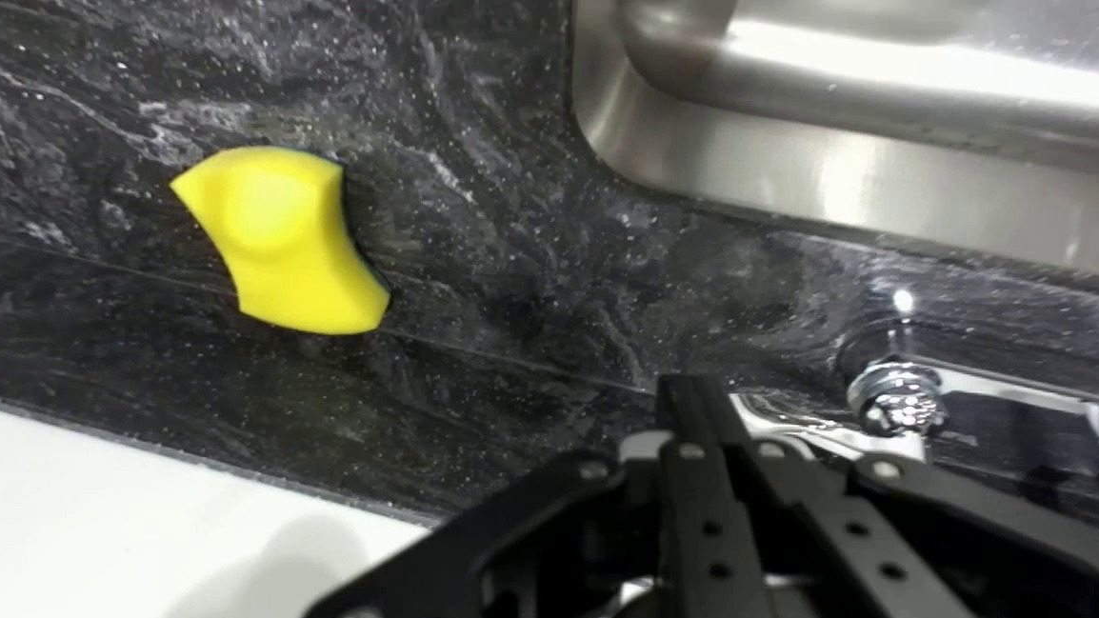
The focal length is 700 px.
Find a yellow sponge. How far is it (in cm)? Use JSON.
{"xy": [288, 243], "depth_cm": 31.9}
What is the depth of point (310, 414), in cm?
35.6
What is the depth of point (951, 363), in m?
0.30
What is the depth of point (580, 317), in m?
0.35
